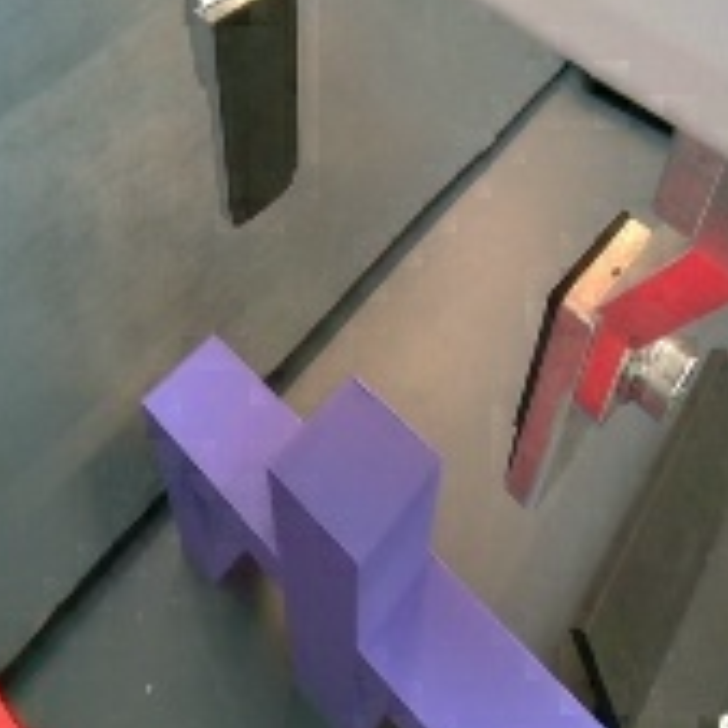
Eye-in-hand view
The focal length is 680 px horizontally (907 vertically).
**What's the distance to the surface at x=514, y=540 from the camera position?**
approximately 0.267 m

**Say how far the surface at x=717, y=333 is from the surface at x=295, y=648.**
approximately 0.239 m

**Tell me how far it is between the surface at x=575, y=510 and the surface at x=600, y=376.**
approximately 0.175 m

